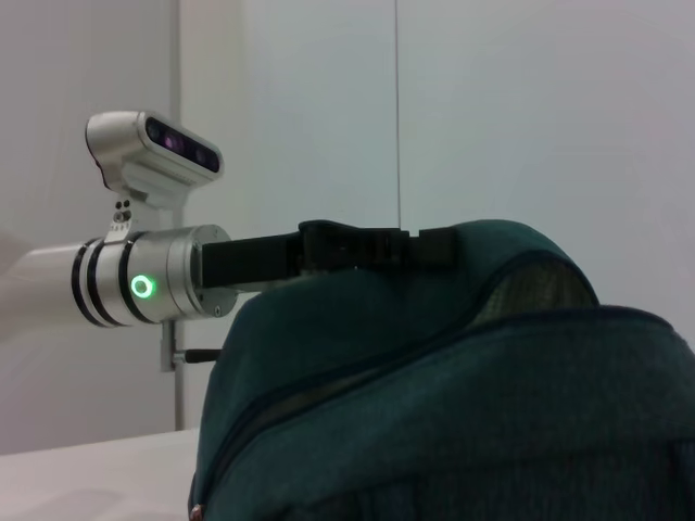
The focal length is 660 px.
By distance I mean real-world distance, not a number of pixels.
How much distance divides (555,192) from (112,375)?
87.3 cm

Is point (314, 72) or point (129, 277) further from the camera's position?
point (314, 72)

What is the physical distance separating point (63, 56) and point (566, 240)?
35.93 inches

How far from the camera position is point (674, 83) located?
45.1 cm

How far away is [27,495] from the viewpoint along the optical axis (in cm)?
55.3

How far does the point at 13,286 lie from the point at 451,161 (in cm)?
39.5

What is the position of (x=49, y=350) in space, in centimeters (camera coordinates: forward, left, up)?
(108.6, 49.9, -14.5)

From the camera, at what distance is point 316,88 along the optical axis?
2.658ft

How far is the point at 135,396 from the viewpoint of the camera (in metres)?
1.157

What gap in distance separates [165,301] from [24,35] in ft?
2.970

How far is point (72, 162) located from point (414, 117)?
68.5 centimetres

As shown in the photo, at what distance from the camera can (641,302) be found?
1.567ft

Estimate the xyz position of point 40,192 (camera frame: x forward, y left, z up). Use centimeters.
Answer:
(107.5, 50.9, 11.2)

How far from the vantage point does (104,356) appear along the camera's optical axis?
3.710 feet

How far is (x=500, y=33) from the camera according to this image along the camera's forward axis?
0.572 metres

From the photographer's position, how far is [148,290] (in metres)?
0.354

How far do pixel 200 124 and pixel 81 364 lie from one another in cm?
44.9

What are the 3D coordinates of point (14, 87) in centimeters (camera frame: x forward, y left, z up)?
(105.3, 53.9, 27.7)

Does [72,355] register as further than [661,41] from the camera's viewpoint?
Yes

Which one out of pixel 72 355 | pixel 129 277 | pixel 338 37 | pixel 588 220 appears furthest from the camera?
pixel 72 355

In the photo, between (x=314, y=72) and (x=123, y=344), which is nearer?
(x=314, y=72)

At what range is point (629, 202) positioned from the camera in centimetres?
48.1

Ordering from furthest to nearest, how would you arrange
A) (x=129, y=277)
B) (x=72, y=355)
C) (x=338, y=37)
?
(x=72, y=355), (x=338, y=37), (x=129, y=277)
